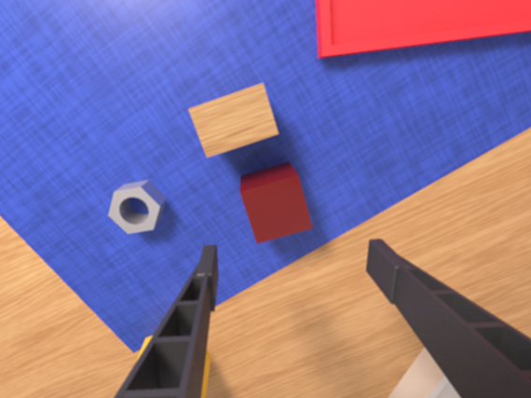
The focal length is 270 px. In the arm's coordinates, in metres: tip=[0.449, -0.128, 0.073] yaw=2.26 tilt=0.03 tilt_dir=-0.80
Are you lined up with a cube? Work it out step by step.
Cube: pixel (275, 202)
Going straight down, the gripper lands at: (277, 208)
Error right in the image ~ -0.002 m
Error up in the image ~ 0.004 m
Image right, in the arm's axes = (cos(yaw), sin(yaw)) = (cos(2.26), sin(2.26)) = (-0.636, 0.772)
Image up, in the arm's axes = (-sin(yaw), cos(yaw)) = (-0.772, -0.636)
Move = error right * image right + error up * image up = -0.002 * (-0.636, 0.772) + 0.004 * (-0.772, -0.636) = (-0.002, -0.004) m
Goal = tip + move = (0.449, -0.128) + (-0.002, -0.004) = (0.447, -0.132) m
Distance to move = sqrt((-0.002)**2 + (-0.004)**2) = 0.004 m
Lined up (within 0.02 m)? 0.004 < 0.02, so yes
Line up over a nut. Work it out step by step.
Nut: pixel (129, 214)
Going straight down, the gripper lands at: (277, 208)
Error right in the image ~ -0.126 m
Error up in the image ~ -0.017 m
Image right, in the arm's axes = (cos(yaw), sin(yaw)) = (cos(2.26), sin(2.26)) = (-0.636, 0.772)
Image up, in the arm's axes = (-sin(yaw), cos(yaw)) = (-0.772, -0.636)
Move = error right * image right + error up * image up = -0.126 * (-0.636, 0.772) + (-0.017) * (-0.772, -0.636) = (0.093, -0.086) m
Goal = tip + move = (0.449, -0.128) + (0.093, -0.086) = (0.542, -0.214) m
Distance to move = sqrt(0.093**2 + (-0.086)**2) = 0.127 m
Lined up before the move (within 0.02 m)? 0.127 >= 0.02, so no
